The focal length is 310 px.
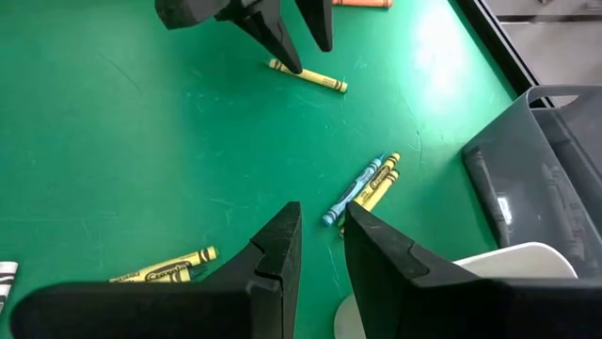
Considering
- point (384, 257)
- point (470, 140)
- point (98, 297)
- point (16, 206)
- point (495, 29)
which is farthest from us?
point (495, 29)

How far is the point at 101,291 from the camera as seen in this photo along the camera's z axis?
0.03 m

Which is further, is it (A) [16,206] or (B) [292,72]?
(B) [292,72]

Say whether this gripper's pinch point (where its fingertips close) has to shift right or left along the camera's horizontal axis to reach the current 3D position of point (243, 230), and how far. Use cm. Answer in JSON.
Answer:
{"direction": "left", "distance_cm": 5.2}

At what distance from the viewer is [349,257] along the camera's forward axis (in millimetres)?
96

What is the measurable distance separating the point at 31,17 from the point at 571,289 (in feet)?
1.18

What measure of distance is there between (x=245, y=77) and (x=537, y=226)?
270mm

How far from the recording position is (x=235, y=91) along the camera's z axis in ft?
0.89

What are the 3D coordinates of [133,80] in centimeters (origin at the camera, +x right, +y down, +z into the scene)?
(-13.7, -7.1, 25.1)

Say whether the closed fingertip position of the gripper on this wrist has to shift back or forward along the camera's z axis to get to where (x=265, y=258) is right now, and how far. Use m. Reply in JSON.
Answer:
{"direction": "back", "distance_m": 0.043}

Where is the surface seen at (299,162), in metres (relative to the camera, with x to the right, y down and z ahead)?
(0.000, -0.003, 0.258)

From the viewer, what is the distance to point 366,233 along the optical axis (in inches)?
3.19

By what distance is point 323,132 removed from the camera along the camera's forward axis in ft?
0.90

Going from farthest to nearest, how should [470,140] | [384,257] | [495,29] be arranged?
[495,29] > [470,140] > [384,257]

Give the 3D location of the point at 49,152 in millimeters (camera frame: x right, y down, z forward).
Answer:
(-176, -10, 213)

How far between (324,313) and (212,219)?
104mm

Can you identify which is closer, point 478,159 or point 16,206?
point 16,206

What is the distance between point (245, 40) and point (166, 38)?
72mm

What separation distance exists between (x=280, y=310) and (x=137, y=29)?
0.30 m

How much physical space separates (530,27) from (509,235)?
2.51m

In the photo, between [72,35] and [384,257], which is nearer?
[384,257]

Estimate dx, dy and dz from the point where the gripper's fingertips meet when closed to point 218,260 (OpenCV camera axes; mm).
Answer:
(-66, 47, 102)

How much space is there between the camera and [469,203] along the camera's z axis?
28.3cm

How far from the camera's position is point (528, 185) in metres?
0.24

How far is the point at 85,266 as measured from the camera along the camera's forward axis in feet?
0.63

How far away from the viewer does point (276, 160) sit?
0.25 m

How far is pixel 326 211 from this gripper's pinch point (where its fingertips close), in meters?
0.14
